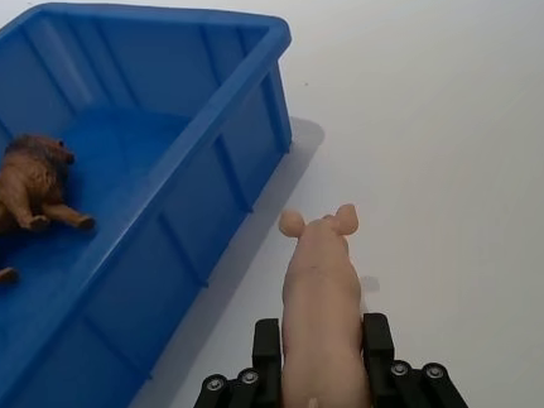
**From the viewpoint of this shot, is the white tabletop at (511, 130) under 18 inches away?**
Yes

**How far into the scene is the spot at pixel (369, 102), counting from the camera?**
12.1 inches

**What's the depth of the box at (157, 18) in this frame?**
10.9 inches

